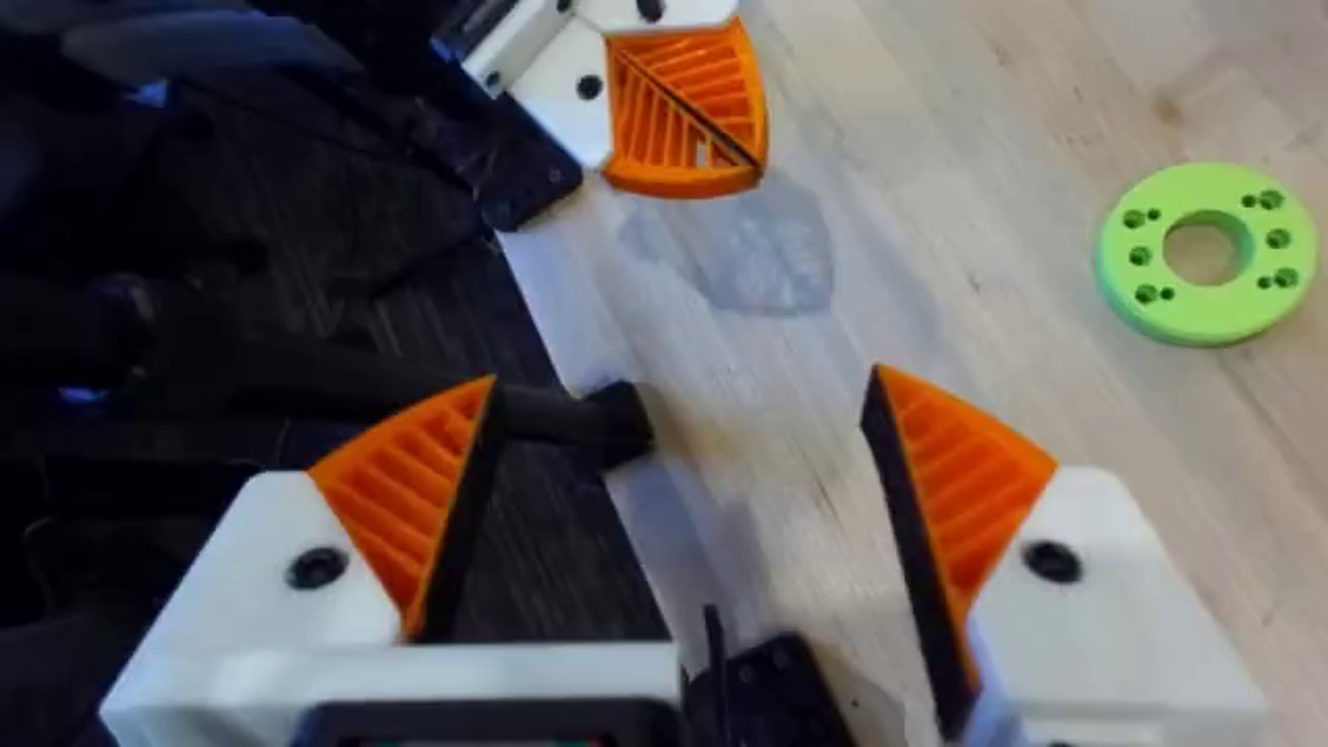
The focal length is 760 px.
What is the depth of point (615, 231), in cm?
47.8
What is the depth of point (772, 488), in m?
0.42
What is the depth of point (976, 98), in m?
0.42
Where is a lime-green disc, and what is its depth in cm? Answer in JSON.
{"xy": [1219, 196], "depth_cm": 36.2}
